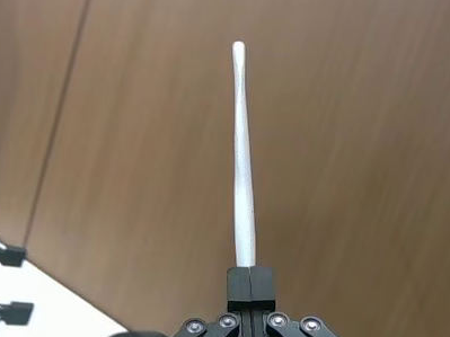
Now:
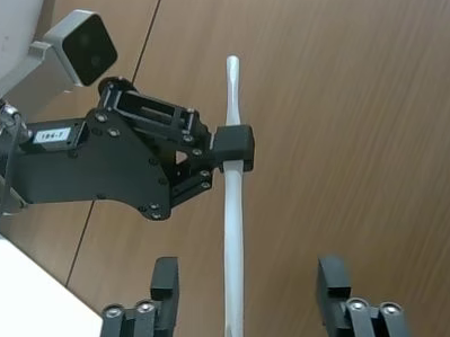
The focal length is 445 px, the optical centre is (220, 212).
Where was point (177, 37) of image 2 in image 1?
out of view
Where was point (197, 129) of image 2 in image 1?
moved
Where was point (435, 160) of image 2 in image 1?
[395, 101]
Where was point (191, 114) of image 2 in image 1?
moved
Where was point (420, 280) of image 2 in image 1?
[381, 222]
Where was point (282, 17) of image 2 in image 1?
out of view
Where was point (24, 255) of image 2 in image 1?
out of view
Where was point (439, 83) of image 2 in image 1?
[397, 22]
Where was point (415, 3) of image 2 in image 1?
out of view
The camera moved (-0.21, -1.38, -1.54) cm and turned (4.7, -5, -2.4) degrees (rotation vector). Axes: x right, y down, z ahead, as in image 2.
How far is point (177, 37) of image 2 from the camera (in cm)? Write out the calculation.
Match in image 1: out of view, so can't triangulate
Depth ≈ 77.0 cm
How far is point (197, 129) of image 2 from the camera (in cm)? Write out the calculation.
Match in image 1: it moved, so can't triangulate
Depth ≈ 23.7 cm
